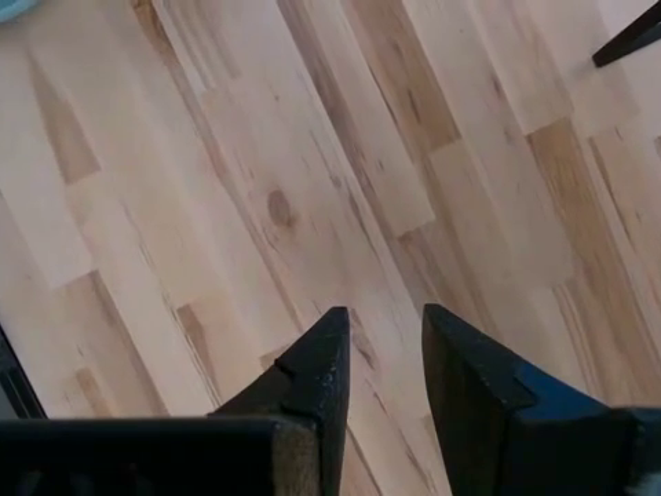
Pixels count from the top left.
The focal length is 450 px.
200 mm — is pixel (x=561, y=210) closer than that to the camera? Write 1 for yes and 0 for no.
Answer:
0
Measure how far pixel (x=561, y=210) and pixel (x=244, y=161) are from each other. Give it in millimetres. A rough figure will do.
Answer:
254
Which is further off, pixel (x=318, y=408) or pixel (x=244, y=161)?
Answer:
pixel (x=244, y=161)
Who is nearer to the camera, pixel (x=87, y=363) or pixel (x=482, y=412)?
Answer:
pixel (x=482, y=412)
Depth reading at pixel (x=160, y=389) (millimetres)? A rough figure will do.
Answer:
371
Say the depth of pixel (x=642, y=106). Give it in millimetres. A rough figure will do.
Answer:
338
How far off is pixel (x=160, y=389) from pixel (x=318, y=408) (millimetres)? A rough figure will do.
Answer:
354
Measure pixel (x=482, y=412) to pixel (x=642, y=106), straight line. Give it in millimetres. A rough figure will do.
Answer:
373
